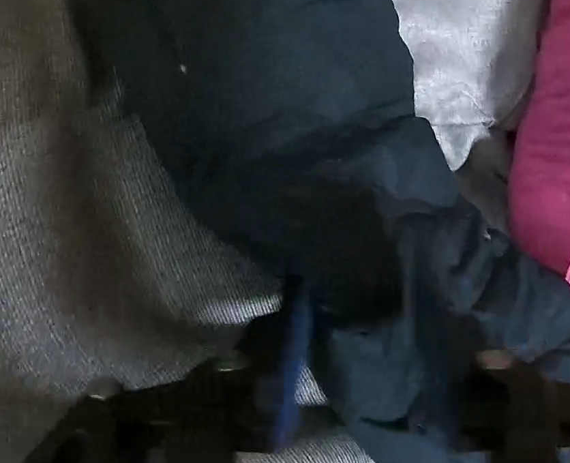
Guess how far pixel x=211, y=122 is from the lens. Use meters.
0.107 m

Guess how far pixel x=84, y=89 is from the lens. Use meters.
0.094 m

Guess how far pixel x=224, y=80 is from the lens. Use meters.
0.104 m

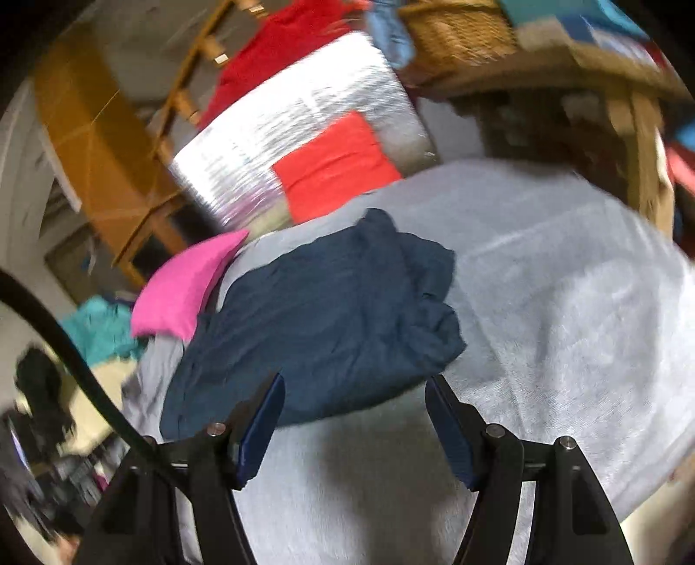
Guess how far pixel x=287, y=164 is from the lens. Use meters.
0.895 m

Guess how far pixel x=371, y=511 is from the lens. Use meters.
0.171 m

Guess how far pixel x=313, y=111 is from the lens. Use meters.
0.799 m

